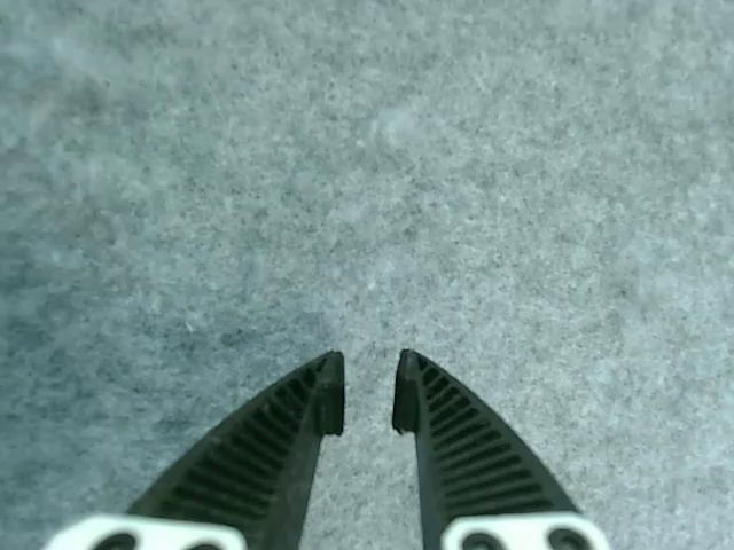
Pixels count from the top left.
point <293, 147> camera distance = 6.3 inches
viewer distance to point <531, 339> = 6.9 inches
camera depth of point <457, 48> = 7.1 inches
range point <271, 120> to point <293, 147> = 0.4 inches
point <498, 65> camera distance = 7.2 inches
